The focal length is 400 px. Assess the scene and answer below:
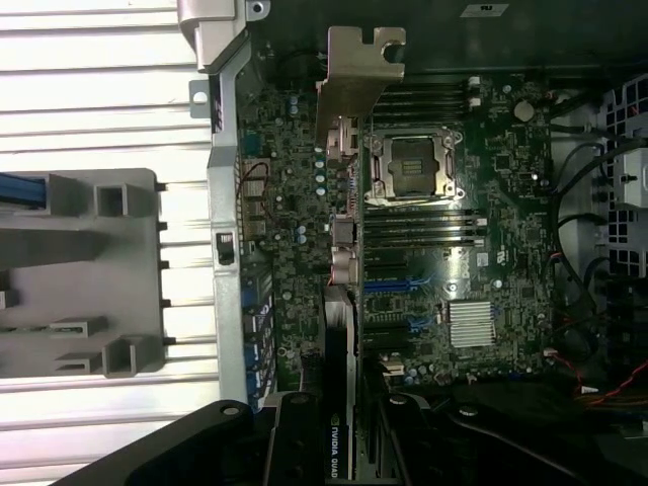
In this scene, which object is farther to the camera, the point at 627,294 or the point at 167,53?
the point at 167,53

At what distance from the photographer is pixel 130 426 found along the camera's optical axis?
1.358 feet

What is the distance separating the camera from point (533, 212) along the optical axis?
39.9 cm

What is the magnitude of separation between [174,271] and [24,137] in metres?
0.205

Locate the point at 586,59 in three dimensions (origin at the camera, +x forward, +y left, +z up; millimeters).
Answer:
(375, -251, 179)

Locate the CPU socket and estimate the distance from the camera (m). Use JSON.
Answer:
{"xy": [415, 168], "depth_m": 0.390}

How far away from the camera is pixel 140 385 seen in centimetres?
41.3

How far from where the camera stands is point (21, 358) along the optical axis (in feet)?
1.309

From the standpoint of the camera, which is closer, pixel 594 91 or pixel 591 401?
pixel 591 401

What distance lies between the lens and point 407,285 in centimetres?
39.4

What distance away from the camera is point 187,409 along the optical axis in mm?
415

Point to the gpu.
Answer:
(342, 253)

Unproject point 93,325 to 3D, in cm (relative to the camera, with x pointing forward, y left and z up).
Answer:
(38.9, 22.6, -7.7)

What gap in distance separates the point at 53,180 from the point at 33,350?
6.89 inches

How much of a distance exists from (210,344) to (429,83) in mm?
344

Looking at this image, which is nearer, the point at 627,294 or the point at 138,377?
the point at 627,294

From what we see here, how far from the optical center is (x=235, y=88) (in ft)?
0.837

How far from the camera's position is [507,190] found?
39.7 centimetres

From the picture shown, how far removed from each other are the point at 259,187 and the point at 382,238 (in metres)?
0.128
